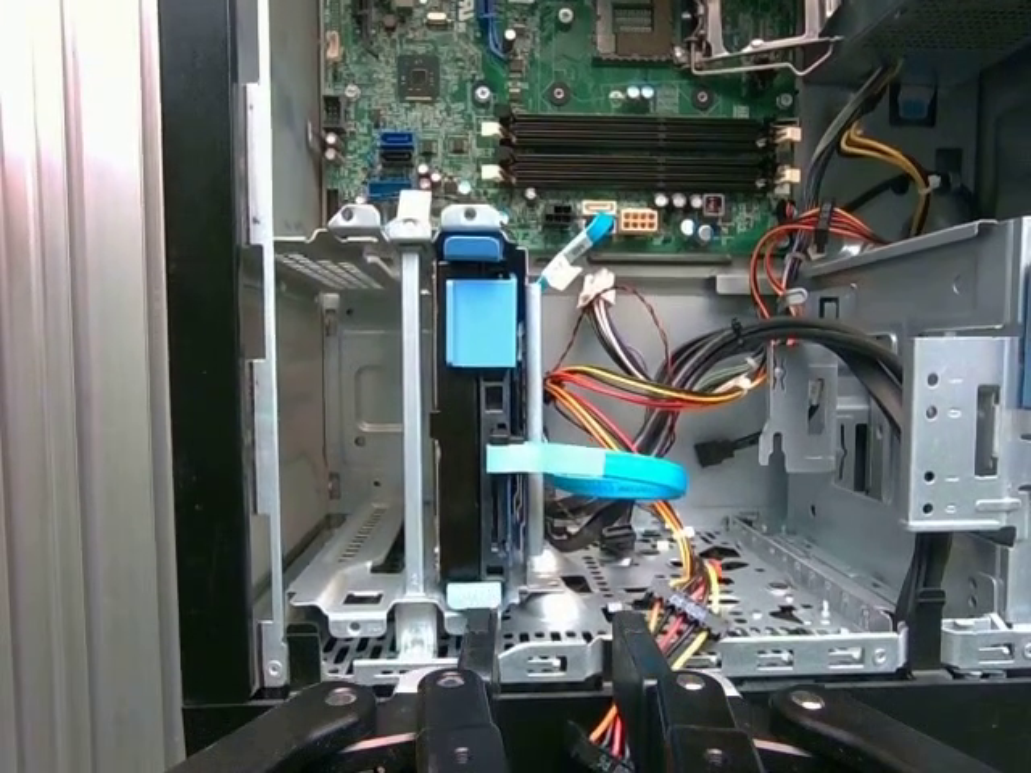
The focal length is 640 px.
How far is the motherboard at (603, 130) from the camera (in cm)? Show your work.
Real span ≈ 22.8 cm
Edge pixels: (324, 130), (783, 130)
Span in pixels = 783 - 324 = 459 px
Distance from the camera = focal length * real span / span in pixels = 640 * 22.8 / 459 = 31.8 cm
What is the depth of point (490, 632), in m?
0.14
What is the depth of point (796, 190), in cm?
33.3
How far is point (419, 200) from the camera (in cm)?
26.9
